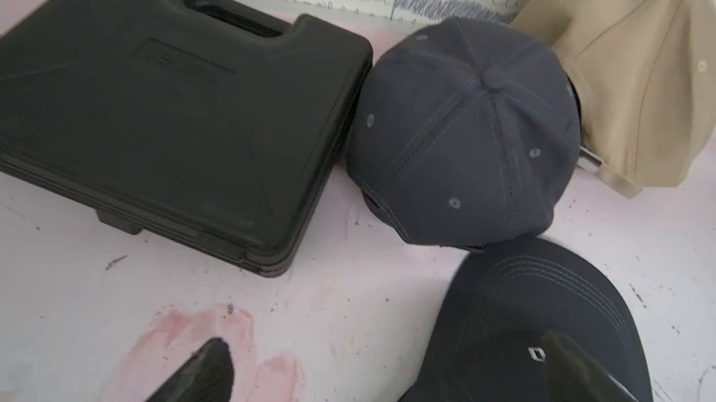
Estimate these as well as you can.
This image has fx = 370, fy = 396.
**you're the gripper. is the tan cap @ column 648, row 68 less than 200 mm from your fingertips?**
no

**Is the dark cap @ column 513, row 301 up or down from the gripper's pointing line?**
Move down.

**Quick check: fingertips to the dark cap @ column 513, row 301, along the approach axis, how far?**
I'd say 127 mm.

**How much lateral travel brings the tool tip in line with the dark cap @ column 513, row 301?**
It comes to 90 mm to the right.

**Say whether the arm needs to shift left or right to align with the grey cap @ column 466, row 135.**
Hmm, right.

